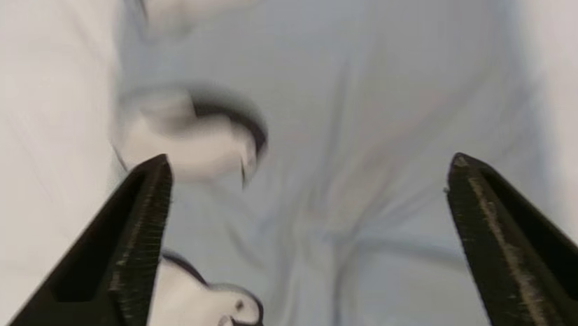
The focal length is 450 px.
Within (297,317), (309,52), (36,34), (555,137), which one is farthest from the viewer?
(36,34)

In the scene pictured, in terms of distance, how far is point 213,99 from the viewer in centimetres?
30.4

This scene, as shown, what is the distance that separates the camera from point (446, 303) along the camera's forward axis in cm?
24.2

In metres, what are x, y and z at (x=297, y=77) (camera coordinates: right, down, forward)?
(0.005, -0.054, 0.289)

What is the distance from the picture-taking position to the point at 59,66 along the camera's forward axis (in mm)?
489

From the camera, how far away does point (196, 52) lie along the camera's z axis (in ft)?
1.051

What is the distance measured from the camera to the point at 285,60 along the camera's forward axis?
0.970ft

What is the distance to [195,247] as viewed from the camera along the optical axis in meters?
0.274

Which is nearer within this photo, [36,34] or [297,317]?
[297,317]

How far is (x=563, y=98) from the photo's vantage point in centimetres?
45.0

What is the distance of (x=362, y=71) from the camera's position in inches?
11.20

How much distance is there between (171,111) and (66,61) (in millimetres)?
252

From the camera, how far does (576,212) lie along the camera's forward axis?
40.5 cm

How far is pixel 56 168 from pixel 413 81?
0.354 meters

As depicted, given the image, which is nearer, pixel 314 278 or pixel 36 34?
pixel 314 278

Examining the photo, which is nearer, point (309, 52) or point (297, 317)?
point (297, 317)

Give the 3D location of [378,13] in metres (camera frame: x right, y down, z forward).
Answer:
(0.057, -0.097, 0.300)

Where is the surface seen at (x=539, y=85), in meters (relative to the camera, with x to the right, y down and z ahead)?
(0.248, -0.076, 0.457)

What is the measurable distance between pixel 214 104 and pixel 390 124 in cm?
11.5

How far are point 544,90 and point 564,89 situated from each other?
20 mm

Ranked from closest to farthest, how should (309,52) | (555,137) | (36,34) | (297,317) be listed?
1. (297,317)
2. (309,52)
3. (555,137)
4. (36,34)

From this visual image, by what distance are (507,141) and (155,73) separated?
32.6 centimetres

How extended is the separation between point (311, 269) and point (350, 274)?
0.071ft
